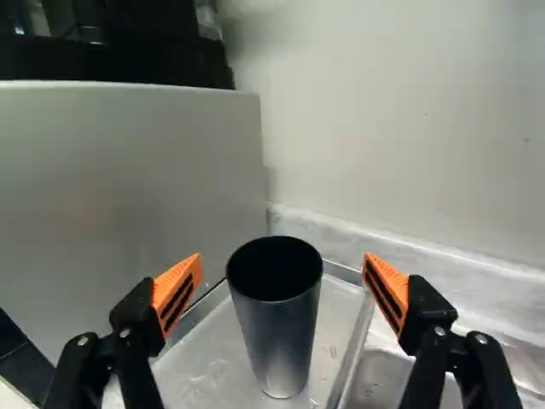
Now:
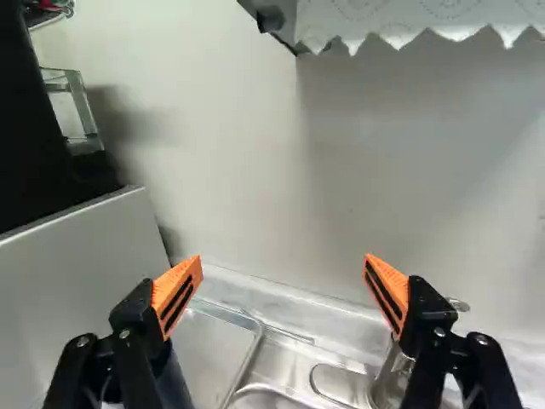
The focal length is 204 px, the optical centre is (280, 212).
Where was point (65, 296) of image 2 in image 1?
[182, 191]
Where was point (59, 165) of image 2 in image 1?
[189, 34]
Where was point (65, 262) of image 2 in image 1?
[188, 146]
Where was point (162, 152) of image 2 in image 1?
[274, 63]
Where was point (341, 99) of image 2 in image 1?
out of view
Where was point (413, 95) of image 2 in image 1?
out of view
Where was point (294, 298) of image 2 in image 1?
[426, 249]
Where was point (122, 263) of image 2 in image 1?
[232, 176]
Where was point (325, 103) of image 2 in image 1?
out of view
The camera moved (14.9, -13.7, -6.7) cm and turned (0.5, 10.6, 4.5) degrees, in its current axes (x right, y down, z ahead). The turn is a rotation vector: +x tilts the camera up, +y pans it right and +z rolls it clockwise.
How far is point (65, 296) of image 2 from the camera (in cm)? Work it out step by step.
Match in image 1: (182, 191)
Lens distortion: too large to triangulate
Depth by eye ≈ 29.1 cm
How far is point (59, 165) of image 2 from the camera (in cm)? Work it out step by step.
Match in image 1: (189, 34)
Lens distortion: too large to triangulate
Depth by eye ≈ 28.8 cm
